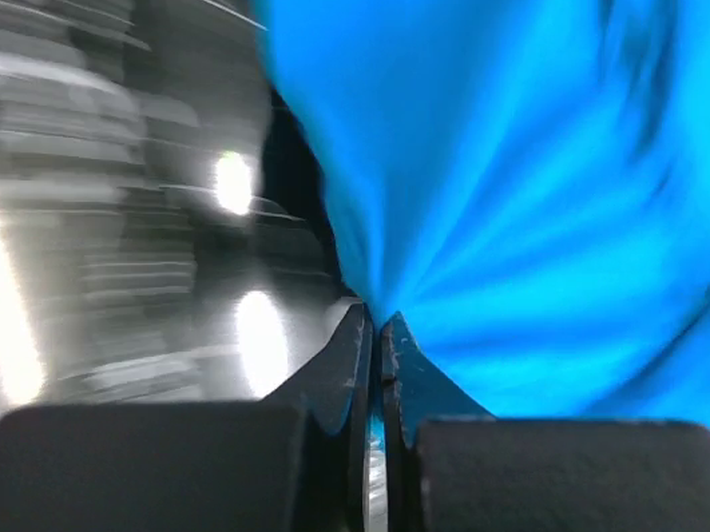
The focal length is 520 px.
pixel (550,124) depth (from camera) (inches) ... 8.9
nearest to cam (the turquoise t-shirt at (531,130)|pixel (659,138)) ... turquoise t-shirt at (531,130)
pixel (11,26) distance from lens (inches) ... 6.0
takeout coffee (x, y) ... Not in this picture
